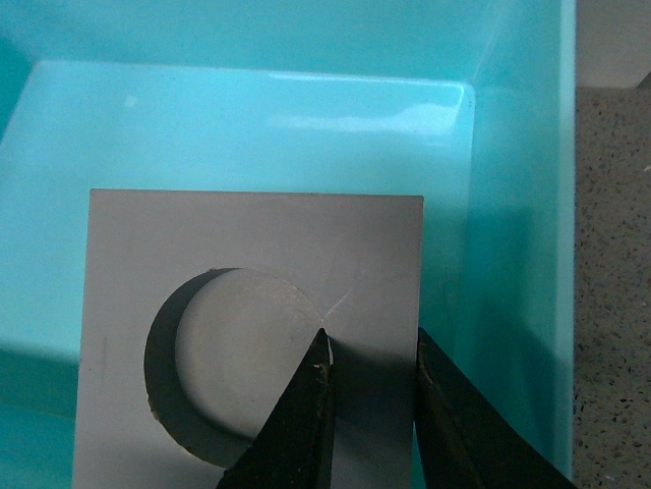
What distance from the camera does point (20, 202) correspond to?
0.819 feet

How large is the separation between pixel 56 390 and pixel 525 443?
0.764 feet

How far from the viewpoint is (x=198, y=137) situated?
24.4 cm

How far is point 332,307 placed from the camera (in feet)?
0.314

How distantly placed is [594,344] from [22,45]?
0.377m

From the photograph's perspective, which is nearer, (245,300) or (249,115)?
(245,300)

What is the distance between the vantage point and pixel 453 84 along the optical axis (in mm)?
229

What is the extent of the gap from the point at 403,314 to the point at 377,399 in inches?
0.80

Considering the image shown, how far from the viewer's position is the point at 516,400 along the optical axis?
114 millimetres

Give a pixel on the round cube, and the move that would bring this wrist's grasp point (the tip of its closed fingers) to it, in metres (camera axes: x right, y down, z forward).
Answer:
[253,246], offset (-0.026, -0.023, -0.001)

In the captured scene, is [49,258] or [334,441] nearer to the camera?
[334,441]

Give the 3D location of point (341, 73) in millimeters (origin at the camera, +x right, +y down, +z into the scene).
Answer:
(9, -105, 240)

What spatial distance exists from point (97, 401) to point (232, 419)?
3.5 centimetres

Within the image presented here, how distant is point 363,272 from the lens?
95 millimetres

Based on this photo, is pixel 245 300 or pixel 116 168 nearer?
pixel 245 300

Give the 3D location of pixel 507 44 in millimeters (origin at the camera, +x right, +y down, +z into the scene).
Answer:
(78, -89, 174)

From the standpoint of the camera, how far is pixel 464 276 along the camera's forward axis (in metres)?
0.197

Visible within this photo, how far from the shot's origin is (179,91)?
0.836 feet
